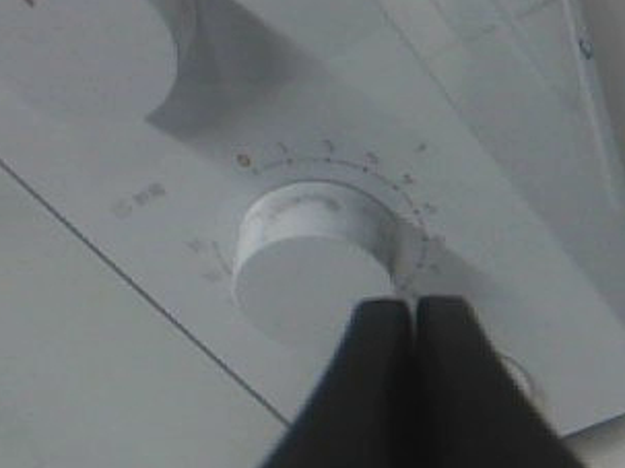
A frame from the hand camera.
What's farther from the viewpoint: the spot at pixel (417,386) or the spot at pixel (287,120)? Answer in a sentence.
The spot at pixel (287,120) is further.

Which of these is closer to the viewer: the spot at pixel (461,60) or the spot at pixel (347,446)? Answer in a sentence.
The closer one is the spot at pixel (347,446).

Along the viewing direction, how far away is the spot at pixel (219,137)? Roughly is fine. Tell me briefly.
Close to 0.22 meters.

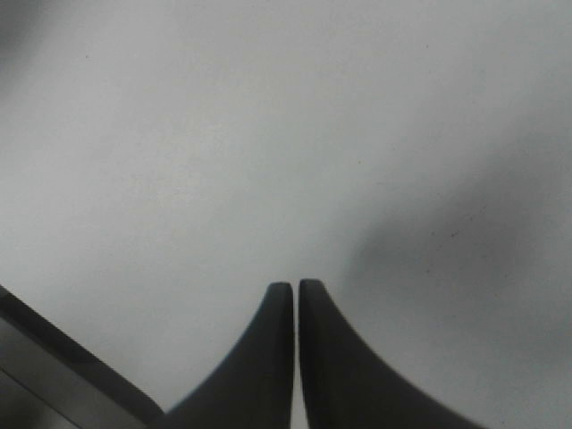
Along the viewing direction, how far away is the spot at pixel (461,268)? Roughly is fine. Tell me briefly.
Close to 0.23 meters.

